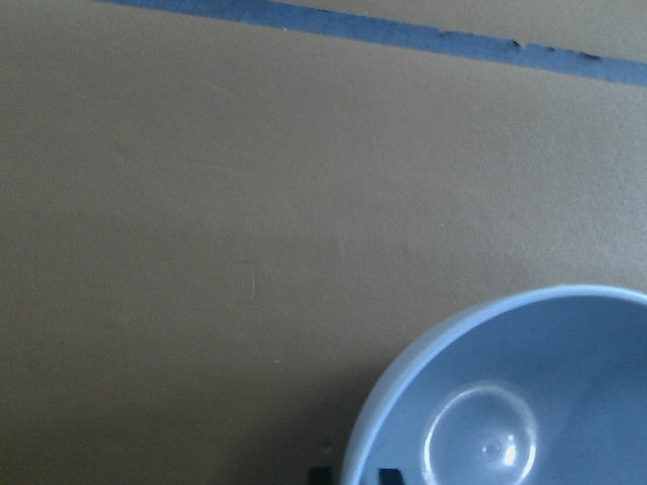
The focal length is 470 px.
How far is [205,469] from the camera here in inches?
6.71

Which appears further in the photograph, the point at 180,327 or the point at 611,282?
the point at 611,282

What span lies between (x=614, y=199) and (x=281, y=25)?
15.0cm

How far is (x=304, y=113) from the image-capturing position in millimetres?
177

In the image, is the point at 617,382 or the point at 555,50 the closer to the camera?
the point at 617,382

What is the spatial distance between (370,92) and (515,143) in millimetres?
61

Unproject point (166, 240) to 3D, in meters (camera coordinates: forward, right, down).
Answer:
(0.170, -0.057, -0.002)

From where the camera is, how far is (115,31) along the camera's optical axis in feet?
0.555

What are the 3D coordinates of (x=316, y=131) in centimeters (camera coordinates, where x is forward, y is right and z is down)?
(17.7, -0.3, -4.3)

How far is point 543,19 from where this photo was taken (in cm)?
18.9

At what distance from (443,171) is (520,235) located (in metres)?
0.040

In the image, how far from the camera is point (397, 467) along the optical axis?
16.9 centimetres

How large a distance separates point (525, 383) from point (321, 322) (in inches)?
3.06

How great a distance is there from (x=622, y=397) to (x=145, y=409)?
0.558ft

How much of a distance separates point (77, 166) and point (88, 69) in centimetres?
3.5

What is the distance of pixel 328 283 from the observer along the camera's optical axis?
177 millimetres

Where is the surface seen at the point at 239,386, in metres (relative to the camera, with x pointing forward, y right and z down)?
(0.172, -0.031, 0.052)

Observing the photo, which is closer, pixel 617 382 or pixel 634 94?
pixel 617 382

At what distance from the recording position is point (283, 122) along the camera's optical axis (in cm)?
17.6

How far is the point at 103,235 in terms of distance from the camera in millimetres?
167

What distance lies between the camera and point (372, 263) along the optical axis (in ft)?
0.588
